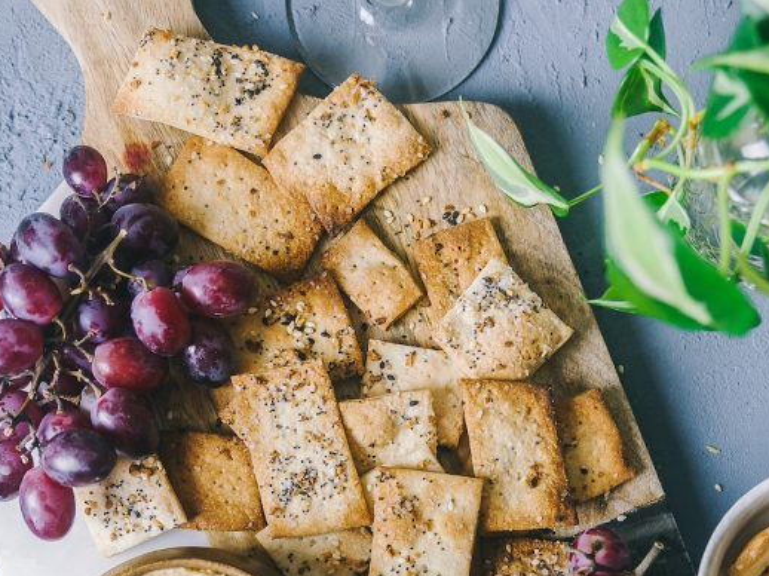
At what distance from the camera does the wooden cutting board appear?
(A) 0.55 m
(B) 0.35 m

A

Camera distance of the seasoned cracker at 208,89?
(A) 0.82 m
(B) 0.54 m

B

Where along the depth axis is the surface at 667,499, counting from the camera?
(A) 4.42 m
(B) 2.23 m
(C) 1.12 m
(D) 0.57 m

D

